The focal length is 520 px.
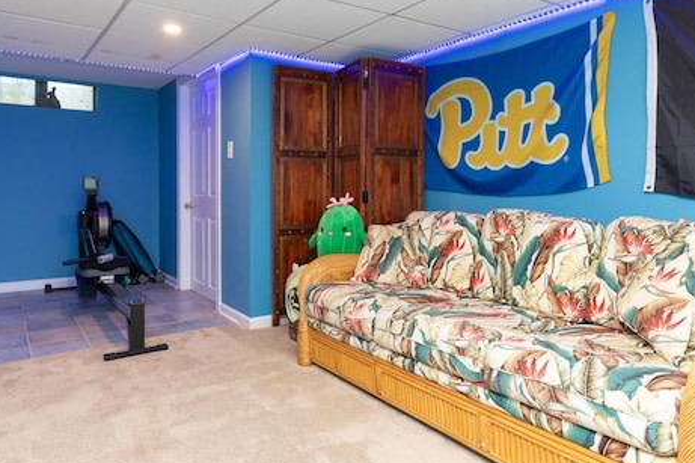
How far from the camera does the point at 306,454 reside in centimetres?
222

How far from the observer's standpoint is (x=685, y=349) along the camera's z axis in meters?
1.75

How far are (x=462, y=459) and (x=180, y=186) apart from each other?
451 centimetres

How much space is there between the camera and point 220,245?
4760 mm

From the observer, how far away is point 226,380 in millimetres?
3075

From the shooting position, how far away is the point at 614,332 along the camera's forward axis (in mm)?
2145

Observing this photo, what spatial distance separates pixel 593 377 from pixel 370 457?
3.19 ft

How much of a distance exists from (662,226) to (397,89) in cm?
228

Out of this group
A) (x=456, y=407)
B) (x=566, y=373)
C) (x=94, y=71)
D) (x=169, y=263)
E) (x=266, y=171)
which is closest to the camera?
(x=566, y=373)

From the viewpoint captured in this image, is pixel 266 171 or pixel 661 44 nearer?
pixel 661 44

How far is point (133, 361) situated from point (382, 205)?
2059 mm

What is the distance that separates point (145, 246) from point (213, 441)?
4588 mm

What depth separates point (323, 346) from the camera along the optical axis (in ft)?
10.4

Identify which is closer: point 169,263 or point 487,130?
point 487,130

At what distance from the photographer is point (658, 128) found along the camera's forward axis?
2597mm

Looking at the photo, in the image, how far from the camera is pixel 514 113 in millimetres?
3373

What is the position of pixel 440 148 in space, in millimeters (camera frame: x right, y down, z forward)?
(719, -639, 3947)

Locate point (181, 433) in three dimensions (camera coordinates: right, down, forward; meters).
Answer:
(-0.76, 0.92, 2.42)

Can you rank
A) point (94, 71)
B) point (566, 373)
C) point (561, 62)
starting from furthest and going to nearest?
point (94, 71), point (561, 62), point (566, 373)

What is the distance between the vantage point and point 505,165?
135 inches

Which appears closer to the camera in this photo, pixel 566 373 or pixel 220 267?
pixel 566 373

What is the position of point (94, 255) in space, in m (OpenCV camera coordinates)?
(-2.53, 0.24, 5.23)

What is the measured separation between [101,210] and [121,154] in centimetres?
92
